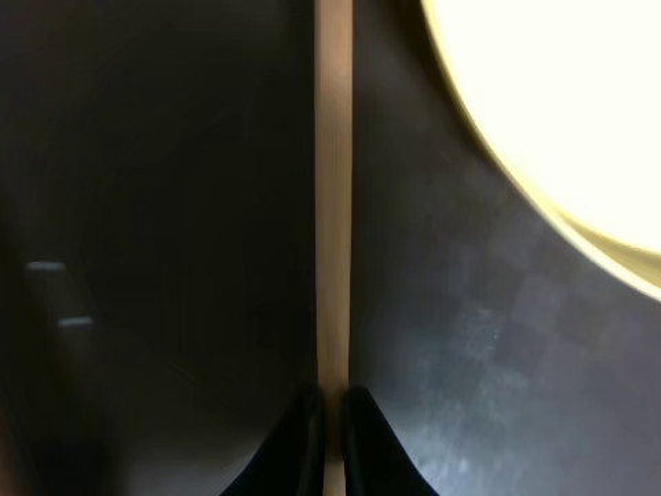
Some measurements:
Input: How far is the surface at (501, 470) from where the picture was taken?
(A) 113 mm
(B) 239 mm
Output: (A)
Input: What's the depth to the surface at (190, 139)?
(A) 26 mm
(B) 213 mm
(C) 52 mm
(D) 105 mm
Output: (D)
Input: From the viewpoint of this shot, is the surface at (650, 411) under 200 mm away?
(A) No
(B) Yes
Output: (B)
